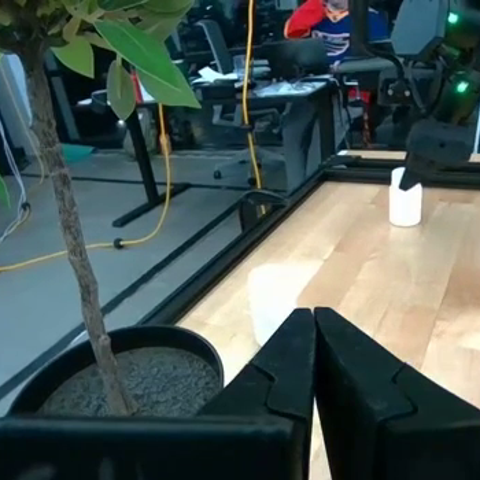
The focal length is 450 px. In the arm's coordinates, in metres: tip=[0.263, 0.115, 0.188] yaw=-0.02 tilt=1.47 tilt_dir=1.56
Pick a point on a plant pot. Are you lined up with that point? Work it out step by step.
Plant pot: pixel (169, 362)
Where the gripper would land if it went straight down: below the image
Offset right in the image ≈ -0.078 m
Offset up in the image ≈ 0.128 m
Image right, in the arm's axes = (cos(yaw), sin(yaw)) = (cos(-0.02), sin(-0.02)) = (1.000, -0.020)
Image up, in the arm's axes = (-sin(yaw), cos(yaw)) = (0.020, 1.000)
Move = offset right * image right + offset up * image up = -0.078 * (1.000, -0.020) + 0.128 * (0.020, 1.000) = (-0.075, 0.130) m
Goal = tip + move = (0.263, 0.115) + (-0.075, 0.130) = (0.188, 0.245) m
Distance to move = sqrt((-0.075)^2 + 0.130^2) = 0.150 m
Lined up (within 0.02 m)? 0.150 >= 0.02, so no
